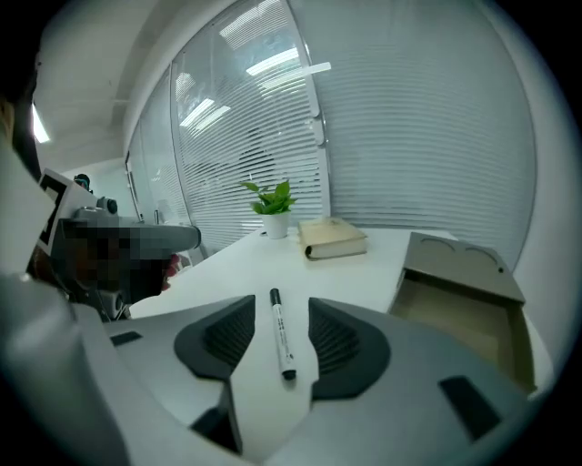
Which object lies further away from the lens, the marker at (281, 337) or the white desk at (367, 259)?
Answer: white desk
I'm trying to figure out how much farther back the spot at (210, 151) is than the spot at (290, 178). Any idea? Measure in inches.
Answer: 4.9
From the camera, how far is the spot at (393, 184)? Measure in inches.
Answer: 15.5
